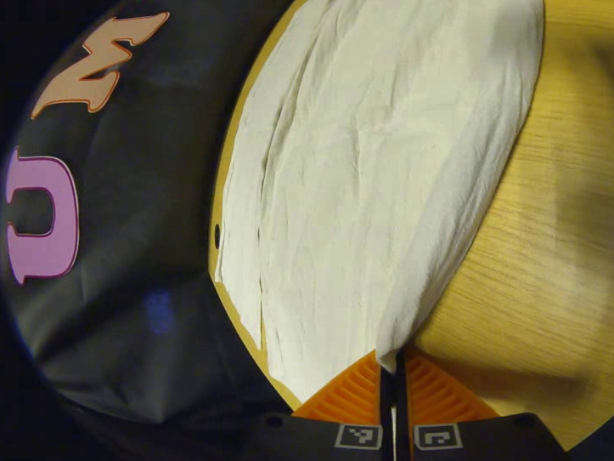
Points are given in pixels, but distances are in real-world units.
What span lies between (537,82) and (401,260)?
0.351 feet

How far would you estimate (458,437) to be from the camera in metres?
0.043

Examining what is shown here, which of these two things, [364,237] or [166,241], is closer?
[364,237]

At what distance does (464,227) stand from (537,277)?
3.6cm

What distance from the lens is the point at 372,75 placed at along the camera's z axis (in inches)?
5.62

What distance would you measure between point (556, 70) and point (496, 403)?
0.526 feet

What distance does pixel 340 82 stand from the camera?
17.6cm

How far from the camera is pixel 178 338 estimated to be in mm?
622

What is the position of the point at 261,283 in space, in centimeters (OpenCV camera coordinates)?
(-5.4, 6.6, 30.0)

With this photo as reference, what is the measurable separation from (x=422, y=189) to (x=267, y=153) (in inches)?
8.34

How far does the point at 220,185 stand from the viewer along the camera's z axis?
0.602 meters

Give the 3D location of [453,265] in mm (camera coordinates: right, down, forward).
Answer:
(58, 16, 96)

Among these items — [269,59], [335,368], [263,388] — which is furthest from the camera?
[263,388]

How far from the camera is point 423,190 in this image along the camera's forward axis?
0.106 metres

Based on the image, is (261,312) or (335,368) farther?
(261,312)

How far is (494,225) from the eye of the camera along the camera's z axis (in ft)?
0.267

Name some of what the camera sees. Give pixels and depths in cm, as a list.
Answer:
- wooden table (603,207): 4.4 cm

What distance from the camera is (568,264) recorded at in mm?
55
